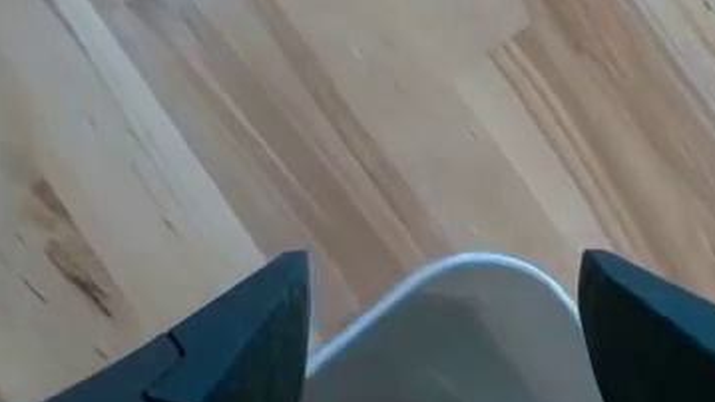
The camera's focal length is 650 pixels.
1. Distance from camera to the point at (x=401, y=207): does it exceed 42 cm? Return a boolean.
false
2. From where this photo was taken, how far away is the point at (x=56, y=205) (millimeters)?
219 mm
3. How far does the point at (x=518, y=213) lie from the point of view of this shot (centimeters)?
23 cm
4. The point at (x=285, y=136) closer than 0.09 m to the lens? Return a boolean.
false
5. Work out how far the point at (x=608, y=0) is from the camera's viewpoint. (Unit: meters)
0.24 m
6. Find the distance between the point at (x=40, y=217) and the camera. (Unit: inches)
9 in
